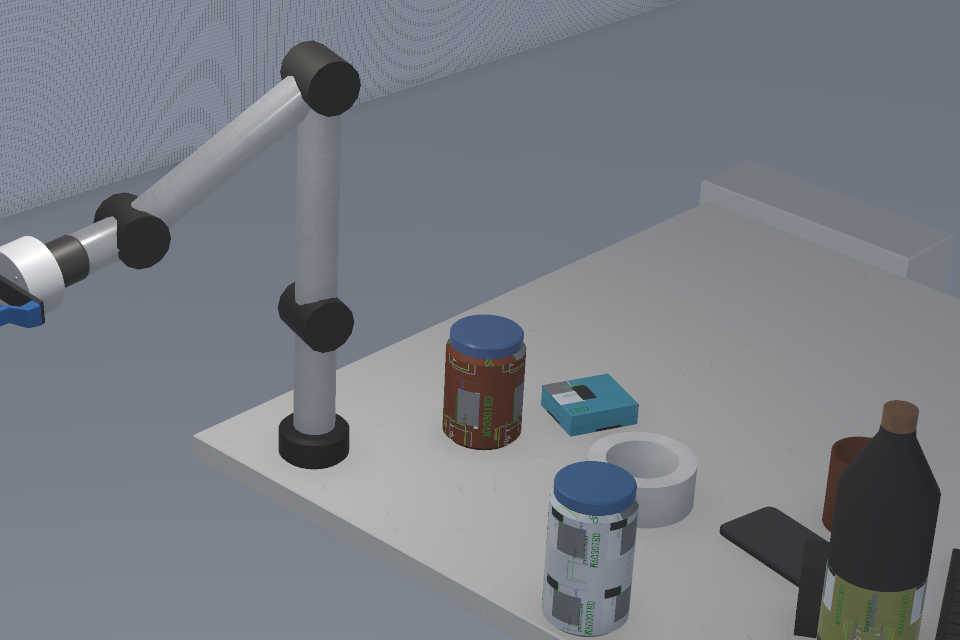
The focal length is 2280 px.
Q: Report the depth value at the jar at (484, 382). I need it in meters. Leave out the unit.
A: 2.40
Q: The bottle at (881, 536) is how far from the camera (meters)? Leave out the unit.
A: 1.93
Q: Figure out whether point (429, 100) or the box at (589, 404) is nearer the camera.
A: box at (589, 404)
